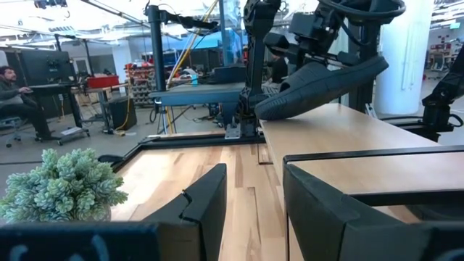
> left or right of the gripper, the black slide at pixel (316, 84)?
Right.
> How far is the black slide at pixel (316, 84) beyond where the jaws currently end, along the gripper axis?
12.0 in.
